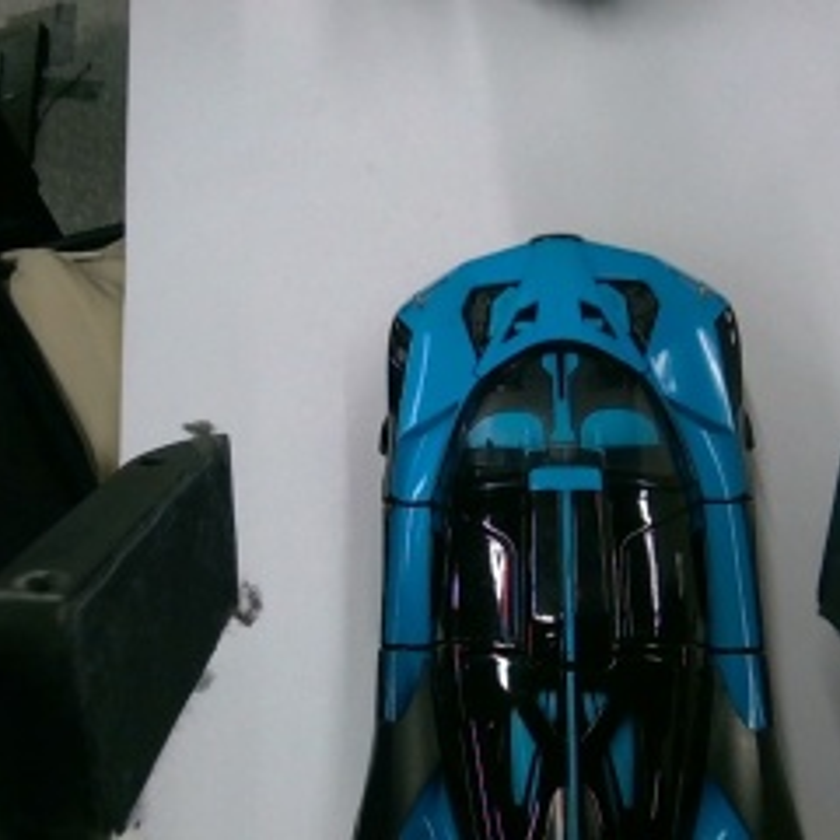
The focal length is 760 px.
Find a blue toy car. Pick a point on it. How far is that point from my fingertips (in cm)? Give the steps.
Where the fingertips would meet: at (514, 464), depth ≈ 11.2 cm
Blue toy car: at (575, 698), depth ≈ 11.3 cm
Forward = object depth − fingertip depth = 11.3 − 11.2 = 0.1 cm
Right of the fingertips ≈ 0.9 cm
Down from the fingertips ≈ 3.5 cm
Total distance = √(forward² + right² + down²) = √(0.1² + 0.9² + 3.5²) = 3.6 cm
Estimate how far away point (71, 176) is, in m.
1.114
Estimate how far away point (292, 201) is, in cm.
19.6
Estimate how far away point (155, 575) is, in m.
0.073
